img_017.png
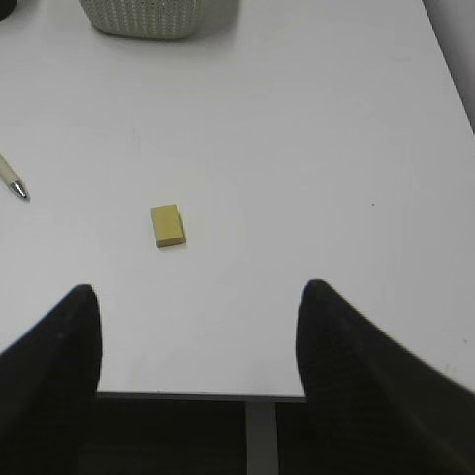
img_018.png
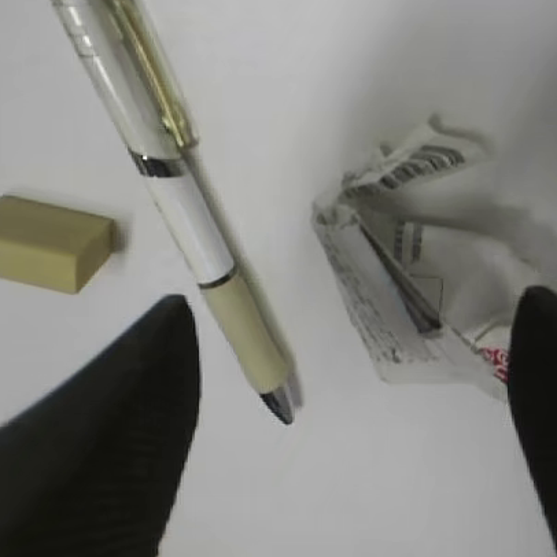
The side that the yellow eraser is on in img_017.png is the left.
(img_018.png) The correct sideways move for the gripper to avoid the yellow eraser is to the right.
